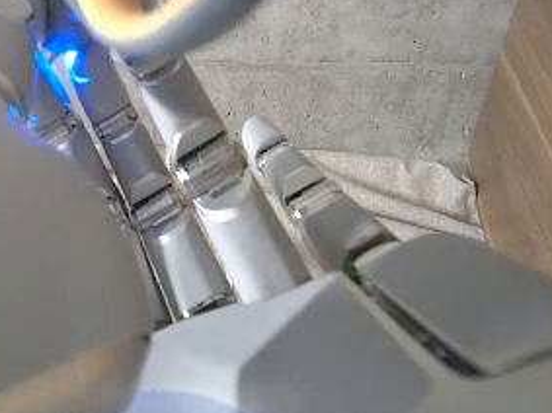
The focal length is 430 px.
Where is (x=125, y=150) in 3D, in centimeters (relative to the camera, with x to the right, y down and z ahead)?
(-4.6, -1.6, 12.5)

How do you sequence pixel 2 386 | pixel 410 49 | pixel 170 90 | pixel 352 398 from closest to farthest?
1. pixel 2 386
2. pixel 352 398
3. pixel 170 90
4. pixel 410 49

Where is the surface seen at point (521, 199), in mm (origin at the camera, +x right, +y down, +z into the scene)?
(269, -8, 603)

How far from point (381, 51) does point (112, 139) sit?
68.9cm

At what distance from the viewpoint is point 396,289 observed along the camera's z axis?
0.076 meters

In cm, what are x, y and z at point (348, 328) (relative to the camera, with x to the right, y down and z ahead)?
(1.0, 1.6, 7.0)

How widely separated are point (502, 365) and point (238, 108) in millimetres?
799

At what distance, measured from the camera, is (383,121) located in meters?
0.821

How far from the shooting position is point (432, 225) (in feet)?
2.411

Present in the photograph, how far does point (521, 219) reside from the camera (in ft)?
1.959

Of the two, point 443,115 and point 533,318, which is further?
point 443,115

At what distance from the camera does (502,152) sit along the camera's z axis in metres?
0.679

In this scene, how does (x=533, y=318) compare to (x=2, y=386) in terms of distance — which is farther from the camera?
(x=533, y=318)

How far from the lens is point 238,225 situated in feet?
0.385

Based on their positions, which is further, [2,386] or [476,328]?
[476,328]

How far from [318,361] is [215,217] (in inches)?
2.34

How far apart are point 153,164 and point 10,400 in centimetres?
9.0

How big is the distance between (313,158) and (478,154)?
24.1 centimetres

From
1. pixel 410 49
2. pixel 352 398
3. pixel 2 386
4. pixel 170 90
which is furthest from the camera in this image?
pixel 410 49

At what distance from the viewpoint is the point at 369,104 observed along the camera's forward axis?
2.648ft

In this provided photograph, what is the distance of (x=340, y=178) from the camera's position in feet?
2.619

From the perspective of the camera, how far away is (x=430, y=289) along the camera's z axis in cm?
7.5
